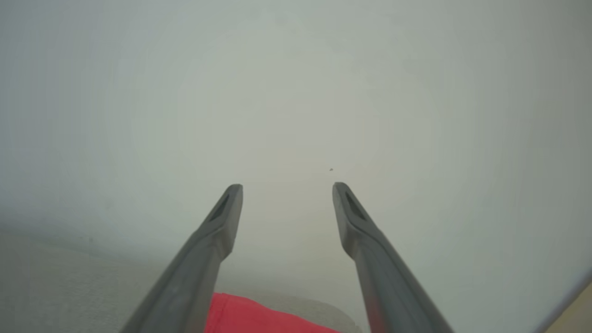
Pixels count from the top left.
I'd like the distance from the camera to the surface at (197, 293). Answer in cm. ~6.2 centimetres.
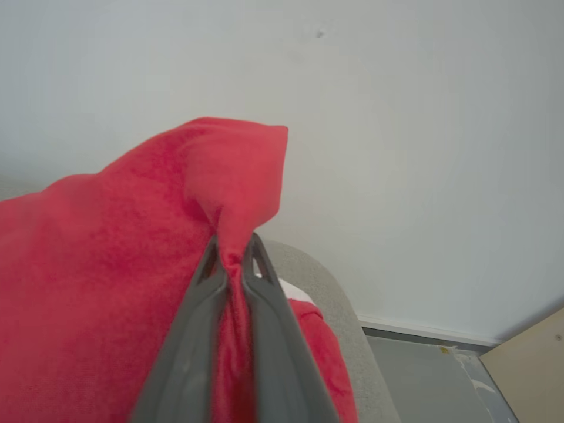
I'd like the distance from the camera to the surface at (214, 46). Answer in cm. ~33.5 centimetres.
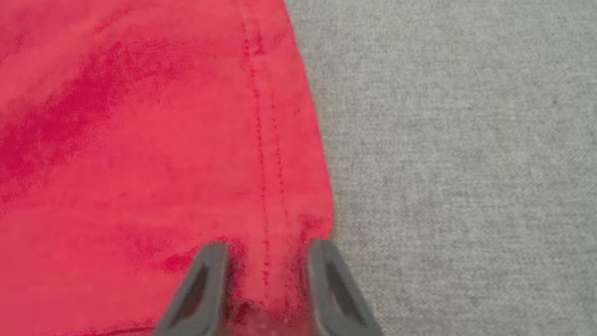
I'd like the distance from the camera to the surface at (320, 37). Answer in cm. ~19.9 centimetres.
